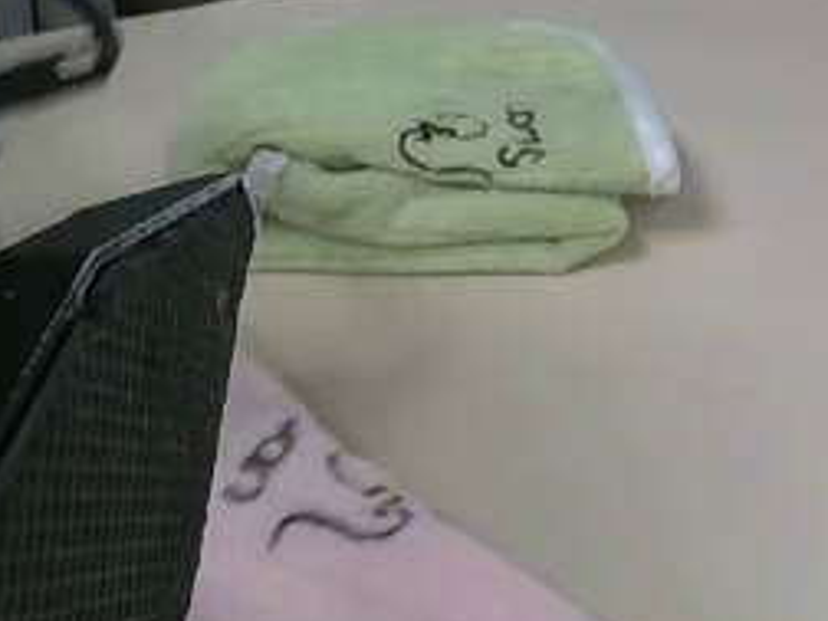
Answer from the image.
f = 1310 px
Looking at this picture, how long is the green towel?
16.8 centimeters
